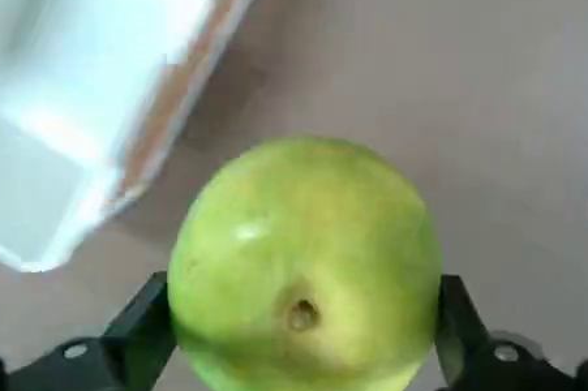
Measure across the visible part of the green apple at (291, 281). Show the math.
Real span ≈ 6.9 cm
Endpoints: (170, 268), (437, 297)
Span in pixels = √((437 - 170)² + (297 - 268)²) = 269 px
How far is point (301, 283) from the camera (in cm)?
11.7
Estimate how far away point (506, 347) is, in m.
0.102
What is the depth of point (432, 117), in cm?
33.2
